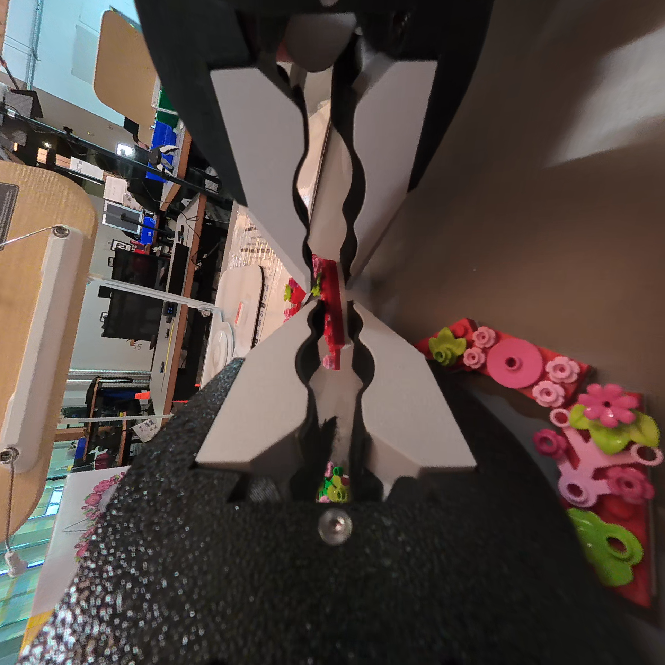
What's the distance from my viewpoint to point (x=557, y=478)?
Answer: 3.4 in.
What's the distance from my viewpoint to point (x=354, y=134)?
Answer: 3.7 in.
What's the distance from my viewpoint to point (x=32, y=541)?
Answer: 182.3 in.
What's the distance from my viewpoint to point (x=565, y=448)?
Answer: 3.0 in.
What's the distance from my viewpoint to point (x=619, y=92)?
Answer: 3.5 in.
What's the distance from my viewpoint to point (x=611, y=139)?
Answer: 3.5 in.
